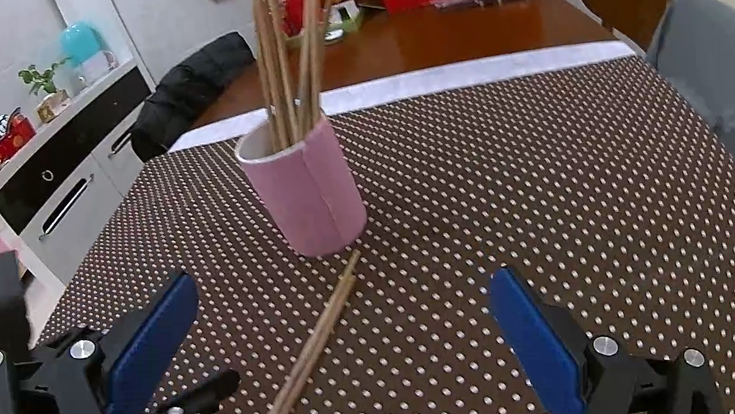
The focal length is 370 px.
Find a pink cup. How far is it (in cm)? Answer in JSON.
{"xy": [307, 190], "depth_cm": 28.0}
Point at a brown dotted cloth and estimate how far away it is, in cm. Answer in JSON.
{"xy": [585, 177], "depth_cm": 27.2}
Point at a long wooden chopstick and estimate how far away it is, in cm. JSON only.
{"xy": [294, 384], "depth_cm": 22.3}
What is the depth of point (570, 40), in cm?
48.1
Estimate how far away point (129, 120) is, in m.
1.31
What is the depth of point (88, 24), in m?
1.26
